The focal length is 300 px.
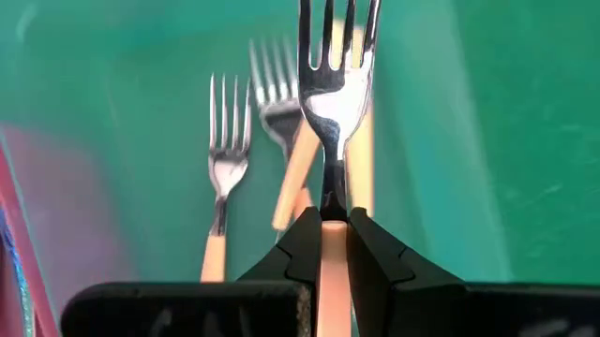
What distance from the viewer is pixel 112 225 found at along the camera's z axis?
0.624 ft

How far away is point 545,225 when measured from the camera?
190mm

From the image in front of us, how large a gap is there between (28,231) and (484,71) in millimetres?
306

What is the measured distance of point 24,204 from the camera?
190 millimetres

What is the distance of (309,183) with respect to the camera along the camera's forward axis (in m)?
0.187

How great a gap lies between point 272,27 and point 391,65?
0.255 feet

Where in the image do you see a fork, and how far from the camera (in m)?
(333, 89), 0.101 m

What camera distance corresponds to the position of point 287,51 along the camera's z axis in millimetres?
187

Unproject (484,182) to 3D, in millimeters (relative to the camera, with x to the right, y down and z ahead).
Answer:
(115, 8, 189)

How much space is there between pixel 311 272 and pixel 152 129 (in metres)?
0.165

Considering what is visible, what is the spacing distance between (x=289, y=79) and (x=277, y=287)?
166 mm

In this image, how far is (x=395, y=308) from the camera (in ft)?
0.198

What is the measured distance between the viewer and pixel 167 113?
18.8 cm

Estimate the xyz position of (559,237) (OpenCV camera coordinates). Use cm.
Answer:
(16.4, 4.3, 19.0)

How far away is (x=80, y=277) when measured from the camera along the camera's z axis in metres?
0.191

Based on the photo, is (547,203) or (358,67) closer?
(358,67)

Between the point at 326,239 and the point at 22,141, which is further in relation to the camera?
the point at 22,141
